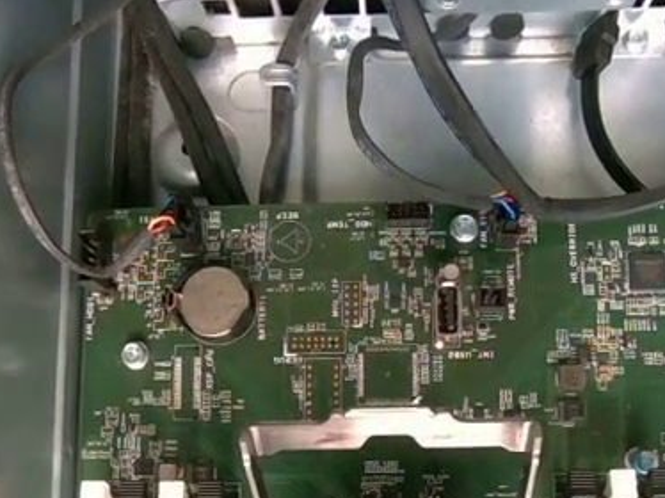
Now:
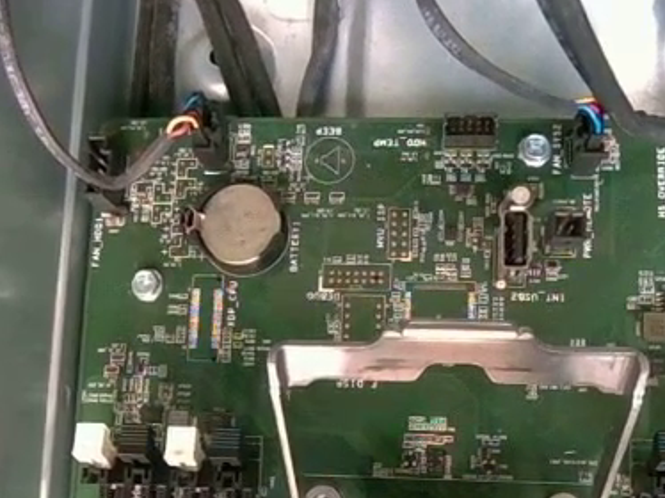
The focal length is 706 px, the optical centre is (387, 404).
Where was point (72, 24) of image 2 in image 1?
[61, 133]
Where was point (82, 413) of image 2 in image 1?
[83, 468]
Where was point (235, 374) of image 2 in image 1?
[215, 430]
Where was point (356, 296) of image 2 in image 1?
[316, 359]
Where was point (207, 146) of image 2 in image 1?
[182, 237]
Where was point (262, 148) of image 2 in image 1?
[230, 232]
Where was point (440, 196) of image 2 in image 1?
[384, 270]
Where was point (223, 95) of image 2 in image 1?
[194, 180]
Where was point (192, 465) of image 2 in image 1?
out of view
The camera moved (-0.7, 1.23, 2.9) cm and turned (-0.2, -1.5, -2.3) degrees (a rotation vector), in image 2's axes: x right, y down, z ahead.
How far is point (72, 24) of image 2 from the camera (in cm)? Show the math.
Same point in image 1: (61, 133)
Lens distortion: small
With the camera's turn undone = (61, 133) rotated by (0.2, 1.5, 2.3) degrees = (94, 121)
Shift in y = 121 - 24 = 97 px
Pixels from centre = 121 - 404 = -283 px
Depth = (focal length · move down - pixels from centre · move ahead) / shift = (706 · 1.23 - (-283) · 2.9) / 97 = (868.38 - (-820.7)) / 97 = 1689.08 / 97 = 17.4 cm
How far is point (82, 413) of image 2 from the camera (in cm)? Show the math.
Same point in image 1: (83, 468)
Lens distortion: small
With the camera's turn undone = (83, 468) rotated by (0.2, 1.5, 2.3) degrees = (103, 453)
Shift in y = 453 - 413 = 40 px
Pixels from centre = 453 - 404 = 49 px
Depth = (focal length · move down - pixels from centre · move ahead) / shift = (706 · 1.23 - 49 · 2.9) / 40 = (868.38 - 142.1) / 40 = 726.28 / 40 = 18.2 cm
